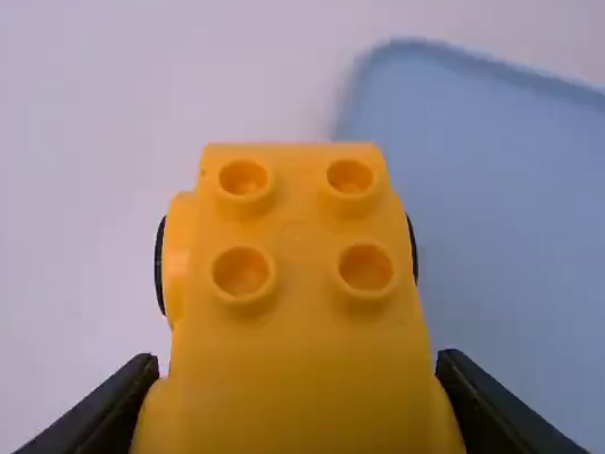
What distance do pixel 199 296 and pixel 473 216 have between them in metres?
0.18

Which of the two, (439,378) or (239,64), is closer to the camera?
(439,378)

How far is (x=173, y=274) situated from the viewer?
0.09m

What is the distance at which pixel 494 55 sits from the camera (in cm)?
24.1

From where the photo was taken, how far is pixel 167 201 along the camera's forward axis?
0.22 meters

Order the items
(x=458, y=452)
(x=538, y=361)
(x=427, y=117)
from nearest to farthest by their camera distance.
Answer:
(x=458, y=452) → (x=538, y=361) → (x=427, y=117)

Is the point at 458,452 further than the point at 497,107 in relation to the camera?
No

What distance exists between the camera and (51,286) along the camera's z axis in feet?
0.70

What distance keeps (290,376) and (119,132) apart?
0.20 m

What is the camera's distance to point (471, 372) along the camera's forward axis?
0.08 m

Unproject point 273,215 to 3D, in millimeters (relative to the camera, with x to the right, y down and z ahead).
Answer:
(-5, -2, 83)

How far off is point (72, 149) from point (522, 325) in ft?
0.79

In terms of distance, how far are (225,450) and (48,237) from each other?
0.19m

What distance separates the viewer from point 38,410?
0.20m

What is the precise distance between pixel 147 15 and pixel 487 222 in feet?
0.71

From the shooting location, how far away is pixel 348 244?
0.257 ft

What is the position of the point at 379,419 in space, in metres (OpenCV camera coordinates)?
(0.012, 0.029, 0.069)

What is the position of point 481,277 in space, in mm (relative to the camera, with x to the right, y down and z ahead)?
(86, 24, 215)

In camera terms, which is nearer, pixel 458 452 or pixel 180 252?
pixel 458 452

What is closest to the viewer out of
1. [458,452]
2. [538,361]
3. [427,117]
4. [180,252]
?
[458,452]

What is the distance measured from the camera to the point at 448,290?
21.3 cm

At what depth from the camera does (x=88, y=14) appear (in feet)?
0.81

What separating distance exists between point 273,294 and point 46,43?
0.24 meters
